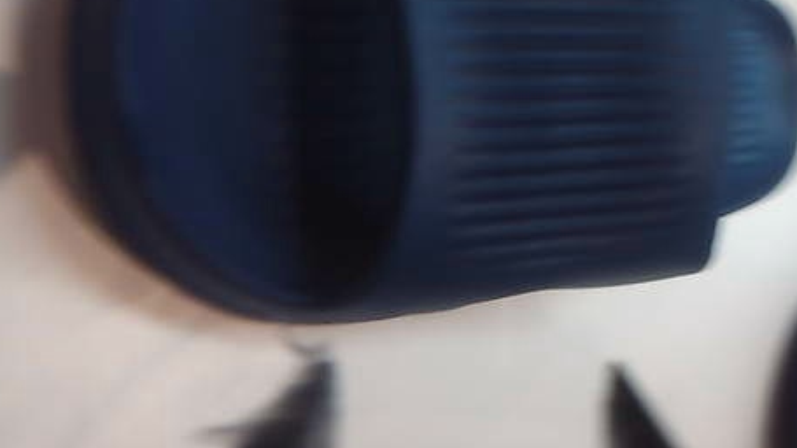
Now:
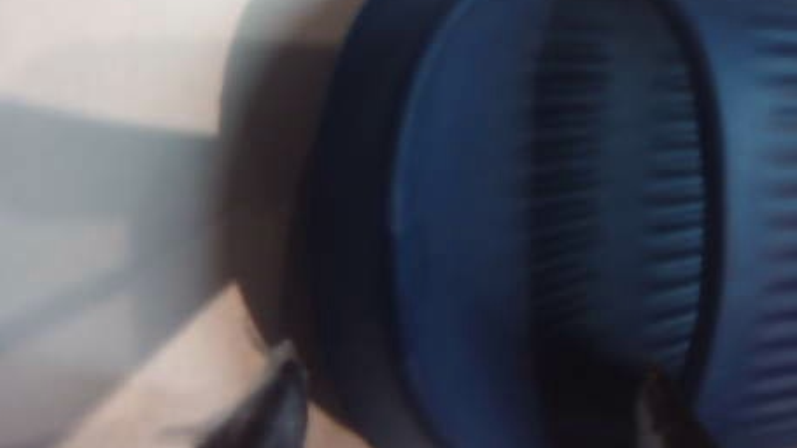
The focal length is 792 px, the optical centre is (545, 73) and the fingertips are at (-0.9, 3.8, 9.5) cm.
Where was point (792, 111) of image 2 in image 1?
[478, 4]
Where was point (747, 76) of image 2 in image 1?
out of view
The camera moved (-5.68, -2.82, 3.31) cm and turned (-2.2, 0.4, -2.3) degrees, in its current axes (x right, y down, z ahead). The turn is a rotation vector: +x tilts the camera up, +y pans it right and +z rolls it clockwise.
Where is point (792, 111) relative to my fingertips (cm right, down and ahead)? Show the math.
Match in image 1: (478, 4)
Lens distortion: small
Without the rotation = (478, 4) rotated by (2.2, -0.4, 2.3) degrees = (476, -30)
Parallax in x = 476 - 792 = -316 px
Pixels from centre = 476 - 545 = -69 px
Depth = (focal length * move right - pixels from centre * move ahead) / parallax = (792 * (-5.68) - (-69) * 3.31) / (-316) = (-4498.56 - (-228.39)) / (-316) = -4270.17 / (-316) = 13.5 cm
Right of the camera = (x - centre x) * depth / focal length = (792 - 545) * 13.5 / 792 = 4.2 cm
Down from the camera = (y - centre y) * depth / focal length = (111 - 73) * 13.5 / 792 = 0.6 cm
Offset = (right, down, depth) - fingertips = (4.2, 0.6, 13.5) - (-0.9, 3.8, 9.5) = (5.1, -3.2, 4.0) cm
Between the fingers? no
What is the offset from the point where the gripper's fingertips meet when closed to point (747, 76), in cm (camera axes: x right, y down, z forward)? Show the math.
Match in image 1: out of view, so can't triangulate
Estimated depth ~ 13.2 cm
Right of the camera = (x - centre x) * depth / focal length = (747 - 545) * 13.2 / 792 = 3.4 cm
Down from the camera = (y - centre y) * depth / focal length = (76 - 73) * 13.2 / 792 = 0.0 cm
Offset = (right, down, depth) - fingertips = (3.4, 0.0, 13.2) - (-0.9, 3.8, 9.5) = (4.3, -3.8, 3.7) cm
Between the fingers? no
